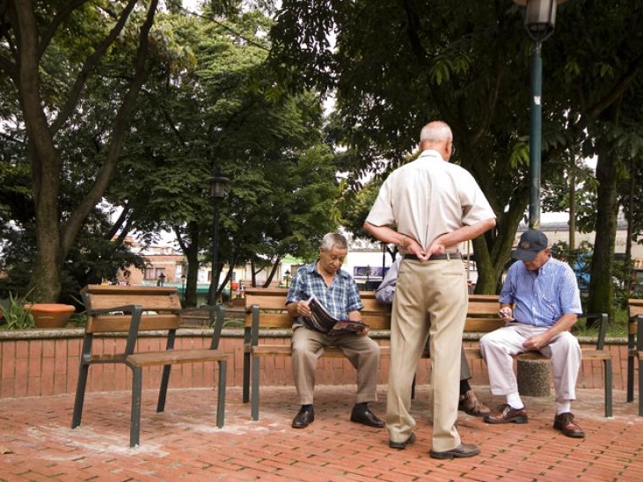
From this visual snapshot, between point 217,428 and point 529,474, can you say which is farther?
point 217,428

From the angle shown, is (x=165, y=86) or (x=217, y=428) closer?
(x=217, y=428)

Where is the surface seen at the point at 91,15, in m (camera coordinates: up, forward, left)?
(4.38, 12.80, 4.47)

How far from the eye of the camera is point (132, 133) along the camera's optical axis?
23.1 meters

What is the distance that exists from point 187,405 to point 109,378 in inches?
39.1

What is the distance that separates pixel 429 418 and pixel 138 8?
38.8 feet

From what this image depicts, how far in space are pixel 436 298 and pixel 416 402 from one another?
6.65 ft

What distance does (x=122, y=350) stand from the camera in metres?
6.11

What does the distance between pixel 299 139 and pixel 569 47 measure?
16527 millimetres

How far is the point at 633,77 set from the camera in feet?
25.8

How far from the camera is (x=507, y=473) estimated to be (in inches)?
142

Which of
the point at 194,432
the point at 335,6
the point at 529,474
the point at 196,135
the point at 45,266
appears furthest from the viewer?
the point at 196,135

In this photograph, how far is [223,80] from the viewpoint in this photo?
900 inches

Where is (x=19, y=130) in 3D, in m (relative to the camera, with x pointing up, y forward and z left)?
(3.88, 23.17, 10.60)

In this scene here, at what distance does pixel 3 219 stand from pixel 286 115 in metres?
10.2

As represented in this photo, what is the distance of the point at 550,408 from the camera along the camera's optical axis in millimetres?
5629

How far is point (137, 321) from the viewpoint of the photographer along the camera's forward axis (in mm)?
4369

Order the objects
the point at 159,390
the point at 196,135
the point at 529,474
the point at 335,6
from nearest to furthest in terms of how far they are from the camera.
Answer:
1. the point at 529,474
2. the point at 159,390
3. the point at 335,6
4. the point at 196,135

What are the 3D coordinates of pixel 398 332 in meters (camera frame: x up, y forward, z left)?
(-0.57, 4.10, -0.48)

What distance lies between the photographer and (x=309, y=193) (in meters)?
24.3

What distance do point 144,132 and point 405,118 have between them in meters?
14.0

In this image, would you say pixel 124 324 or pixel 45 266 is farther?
pixel 45 266

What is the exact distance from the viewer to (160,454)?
382 cm
